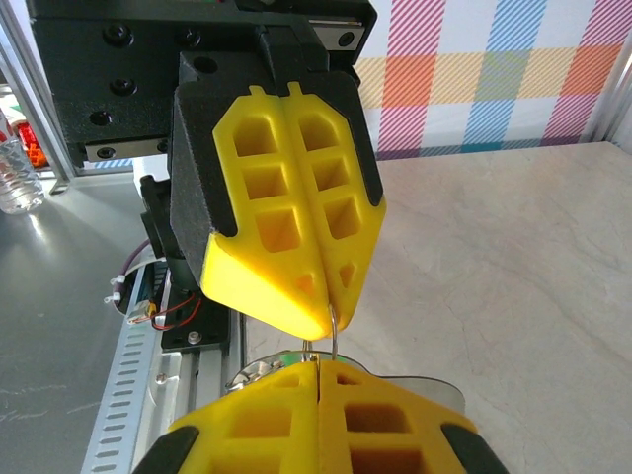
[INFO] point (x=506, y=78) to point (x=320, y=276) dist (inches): 29.9
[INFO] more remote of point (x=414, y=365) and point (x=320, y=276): point (x=414, y=365)
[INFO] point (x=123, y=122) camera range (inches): 4.5
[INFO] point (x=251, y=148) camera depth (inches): 3.9
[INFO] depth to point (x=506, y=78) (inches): 27.6
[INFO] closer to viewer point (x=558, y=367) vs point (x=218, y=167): point (x=218, y=167)
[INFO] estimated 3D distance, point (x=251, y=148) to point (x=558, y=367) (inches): 16.1
